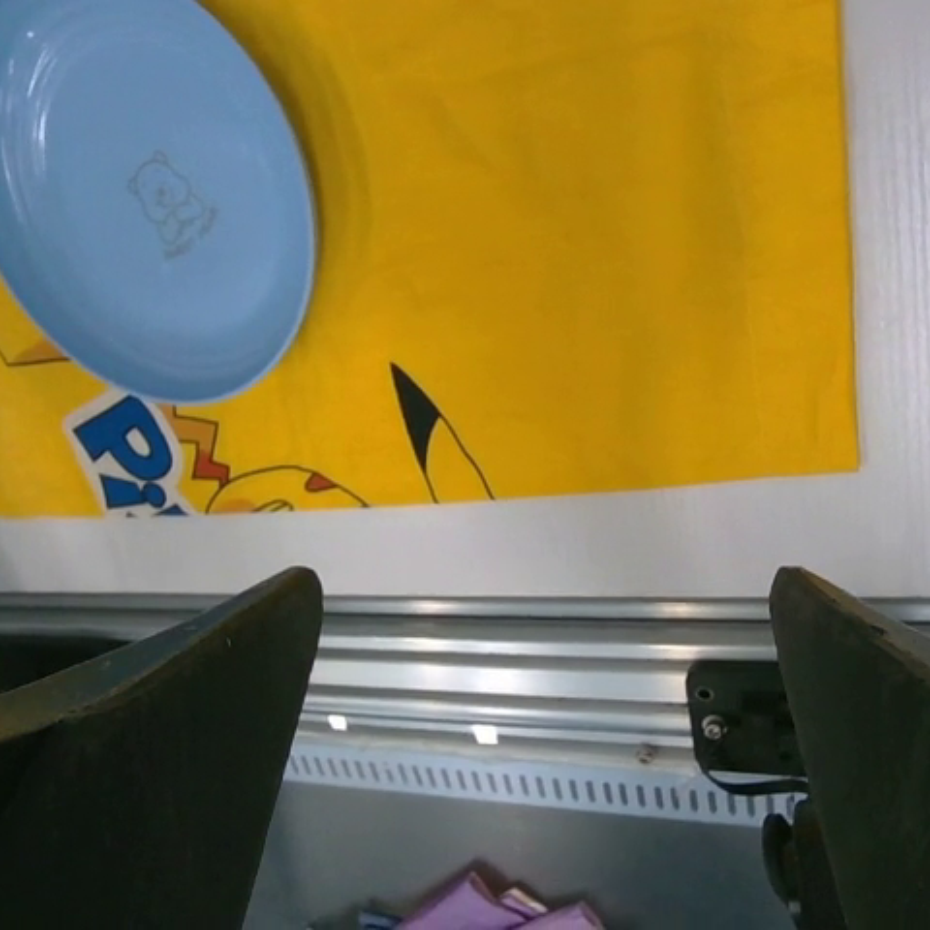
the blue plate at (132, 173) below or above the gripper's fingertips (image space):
Above
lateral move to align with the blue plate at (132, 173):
Left by 21 cm
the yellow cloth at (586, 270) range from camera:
34 cm
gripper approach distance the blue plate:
27 cm
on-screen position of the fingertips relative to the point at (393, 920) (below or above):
Above
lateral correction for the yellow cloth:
Right
